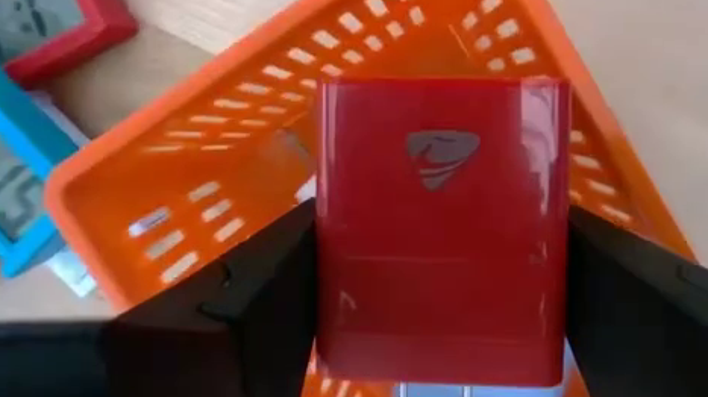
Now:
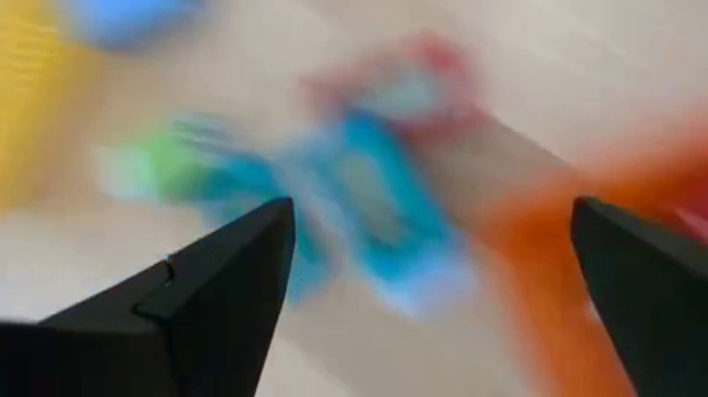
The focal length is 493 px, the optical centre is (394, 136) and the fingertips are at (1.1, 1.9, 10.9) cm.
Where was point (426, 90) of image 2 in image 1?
[47, 3]
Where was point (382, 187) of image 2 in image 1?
[2, 145]
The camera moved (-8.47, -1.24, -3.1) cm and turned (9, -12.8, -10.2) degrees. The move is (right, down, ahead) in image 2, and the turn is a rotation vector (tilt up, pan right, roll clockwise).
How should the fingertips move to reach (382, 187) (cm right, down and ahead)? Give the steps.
In image 1: (2, 145)
Lens distortion: small
Corrected for the turn = (2, 145) rotated by (-9, 12.8, 10.2) degrees = (153, 165)
Disparity in x = 153 - 382 = -229 px
Pixels from centre = 153 - 394 = -241 px
Depth = (focal length · move right - pixels from centre · move ahead) / disparity = (493 · (-8.47) - (-241) · (-3.1)) / (-229) = (-4175.71 - 747.1) / (-229) = -4922.81 / (-229) = 21.5 cm
Right of the camera = (x - centre x) · depth / focal length = (382 - 394) · 21.5 / 493 = -0.5 cm
Down from the camera = (y - centre y) · depth / focal length = (187 - 136) · 21.5 / 493 = 2.2 cm
Offset = (right, down, depth) - fingertips = (-0.5, 2.2, 21.5) - (1.1, 1.9, 10.9) = (-1.6, 0.3, 10.6) cm
Would closing now pinch that exact spot? no
